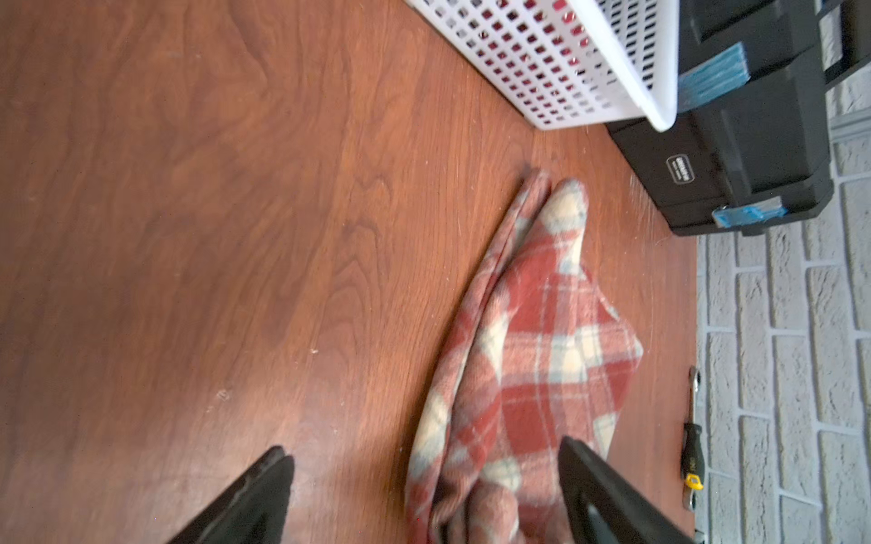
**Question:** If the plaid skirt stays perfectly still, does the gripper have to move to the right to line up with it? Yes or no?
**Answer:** yes

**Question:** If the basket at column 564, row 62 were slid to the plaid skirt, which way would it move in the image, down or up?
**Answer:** down

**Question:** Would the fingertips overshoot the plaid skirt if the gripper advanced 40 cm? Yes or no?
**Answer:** yes

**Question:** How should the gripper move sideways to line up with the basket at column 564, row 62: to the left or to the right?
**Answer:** right

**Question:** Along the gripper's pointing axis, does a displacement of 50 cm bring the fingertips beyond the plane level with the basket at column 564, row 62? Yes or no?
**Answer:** yes

